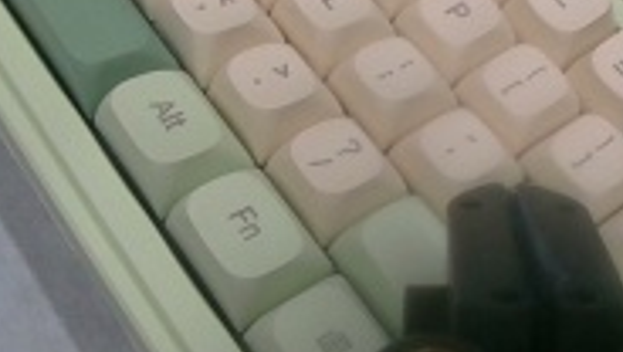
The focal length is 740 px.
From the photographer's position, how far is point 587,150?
0.123 metres

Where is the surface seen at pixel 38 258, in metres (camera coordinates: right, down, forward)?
(-0.048, 0.015, 0.143)

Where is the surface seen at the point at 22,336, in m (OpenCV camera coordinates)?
(-0.049, 0.028, 0.136)

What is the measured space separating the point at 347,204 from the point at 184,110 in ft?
0.104

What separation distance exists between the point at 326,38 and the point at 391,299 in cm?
5.1

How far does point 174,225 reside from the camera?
0.122m

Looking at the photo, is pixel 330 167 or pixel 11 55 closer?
pixel 330 167

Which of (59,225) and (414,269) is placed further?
(59,225)

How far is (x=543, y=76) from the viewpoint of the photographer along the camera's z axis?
0.430ft

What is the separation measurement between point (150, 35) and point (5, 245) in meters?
0.047

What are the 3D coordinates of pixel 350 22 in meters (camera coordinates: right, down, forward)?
(0.008, -0.028, 0.137)

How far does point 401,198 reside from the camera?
0.119 metres

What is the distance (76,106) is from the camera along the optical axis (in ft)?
0.450

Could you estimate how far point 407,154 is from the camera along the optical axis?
0.410ft

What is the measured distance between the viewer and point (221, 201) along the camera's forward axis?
0.118 meters

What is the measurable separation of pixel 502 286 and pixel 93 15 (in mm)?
92

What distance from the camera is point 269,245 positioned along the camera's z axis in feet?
0.376

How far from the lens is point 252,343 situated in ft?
0.373

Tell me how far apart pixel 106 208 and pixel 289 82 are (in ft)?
0.118

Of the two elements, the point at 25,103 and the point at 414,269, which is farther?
the point at 25,103

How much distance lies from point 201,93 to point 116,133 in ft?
0.049
